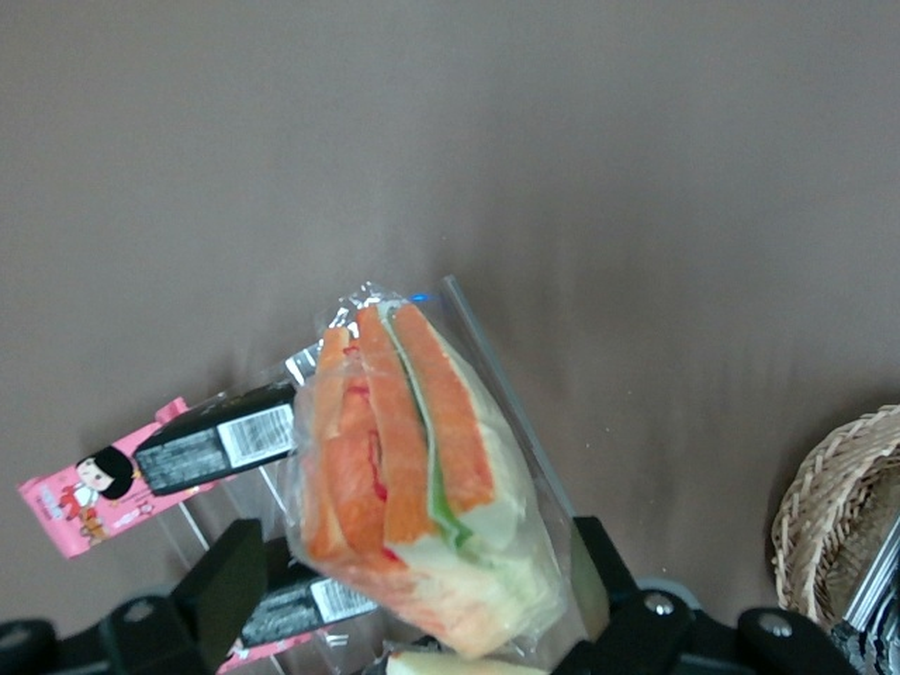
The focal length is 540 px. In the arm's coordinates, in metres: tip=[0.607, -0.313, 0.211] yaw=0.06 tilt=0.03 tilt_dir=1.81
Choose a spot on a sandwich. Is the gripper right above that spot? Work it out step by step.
Sandwich: pixel (415, 491)
Spot straight below the gripper: (422, 524)
Gap right in the image: about 0.001 m
Gap up in the image: about 0.020 m
Image right, in the arm's axes = (cos(yaw), sin(yaw)) = (cos(0.06), sin(0.06)) = (0.998, 0.060)
Image up, in the arm's axes = (-sin(yaw), cos(yaw)) = (-0.060, 0.998)
Move = gap right * image right + gap up * image up = 0.001 * (0.998, 0.060) + 0.020 * (-0.060, 0.998) = (0.000, 0.020) m
Goal = tip + move = (0.607, -0.313) + (0.000, 0.020) = (0.607, -0.293) m
Length of the move = sqrt(0.000^2 + 0.020^2) = 0.02000 m
Lined up (within 0.02 m)? 0.02000 >= 0.02, so no
